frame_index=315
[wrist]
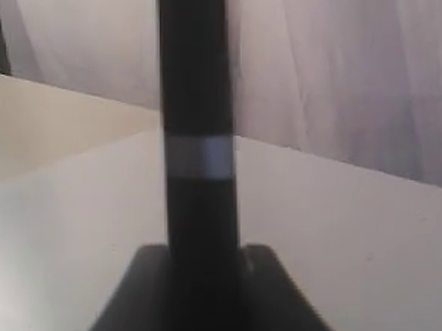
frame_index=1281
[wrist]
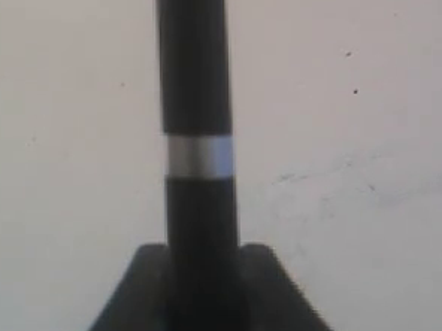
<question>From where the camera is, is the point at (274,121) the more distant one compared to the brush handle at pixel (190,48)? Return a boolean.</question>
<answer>true</answer>
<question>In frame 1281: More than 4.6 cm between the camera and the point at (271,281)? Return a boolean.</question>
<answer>true</answer>
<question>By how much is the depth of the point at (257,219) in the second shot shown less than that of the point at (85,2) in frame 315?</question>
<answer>117.9 cm</answer>
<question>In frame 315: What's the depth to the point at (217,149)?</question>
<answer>about 10.1 cm</answer>
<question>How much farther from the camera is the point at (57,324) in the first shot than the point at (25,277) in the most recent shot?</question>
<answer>24.3 cm</answer>
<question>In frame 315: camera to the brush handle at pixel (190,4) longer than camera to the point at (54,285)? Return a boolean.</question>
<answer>false</answer>
